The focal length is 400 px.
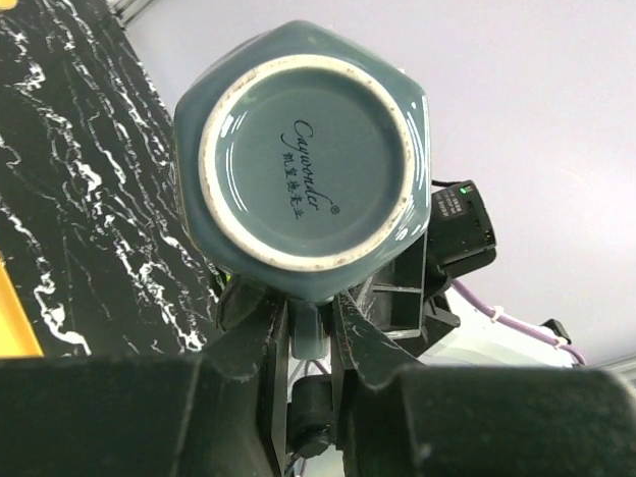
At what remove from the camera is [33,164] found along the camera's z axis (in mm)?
440

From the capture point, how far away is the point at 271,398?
8.7cm

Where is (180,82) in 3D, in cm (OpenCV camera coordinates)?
(-27.5, -31.4, 79.6)

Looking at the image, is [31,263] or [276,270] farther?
[31,263]

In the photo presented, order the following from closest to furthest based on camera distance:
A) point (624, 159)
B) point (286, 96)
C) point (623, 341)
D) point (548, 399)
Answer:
point (548, 399) < point (286, 96) < point (624, 159) < point (623, 341)

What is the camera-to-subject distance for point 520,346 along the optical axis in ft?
1.291

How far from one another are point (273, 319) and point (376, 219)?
0.127 ft

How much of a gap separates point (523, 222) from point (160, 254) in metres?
0.597

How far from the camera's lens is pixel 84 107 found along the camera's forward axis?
21.71 inches

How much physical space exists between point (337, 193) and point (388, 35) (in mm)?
676

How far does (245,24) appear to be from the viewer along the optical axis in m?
0.742

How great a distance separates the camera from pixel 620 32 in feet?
1.968

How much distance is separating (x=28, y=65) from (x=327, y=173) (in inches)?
22.50

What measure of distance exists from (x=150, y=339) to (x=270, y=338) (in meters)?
0.436

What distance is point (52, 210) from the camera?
43.5cm

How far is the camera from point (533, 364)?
1.314ft

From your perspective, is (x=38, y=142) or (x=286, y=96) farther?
(x=38, y=142)

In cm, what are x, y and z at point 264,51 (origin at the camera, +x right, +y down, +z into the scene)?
(-1.4, -4.8, 10.1)

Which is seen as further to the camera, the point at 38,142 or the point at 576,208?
the point at 576,208

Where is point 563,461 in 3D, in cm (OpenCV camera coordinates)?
(1.9, 1.7, 3.0)

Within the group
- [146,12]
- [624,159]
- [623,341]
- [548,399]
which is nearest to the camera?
[548,399]

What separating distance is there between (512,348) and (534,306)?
1.268 feet

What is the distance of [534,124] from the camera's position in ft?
2.148
